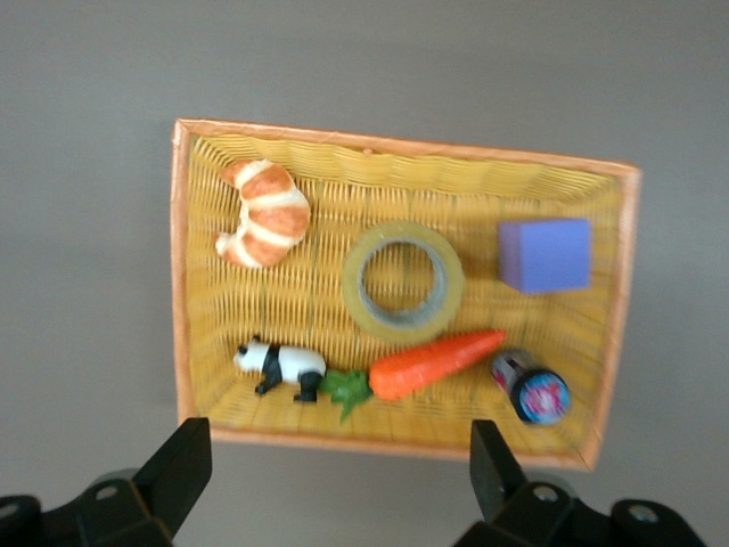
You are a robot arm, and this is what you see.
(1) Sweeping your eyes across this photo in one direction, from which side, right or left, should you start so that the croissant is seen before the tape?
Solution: left
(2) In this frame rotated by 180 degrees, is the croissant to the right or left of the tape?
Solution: right
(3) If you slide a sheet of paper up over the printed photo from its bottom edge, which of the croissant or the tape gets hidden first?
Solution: the tape
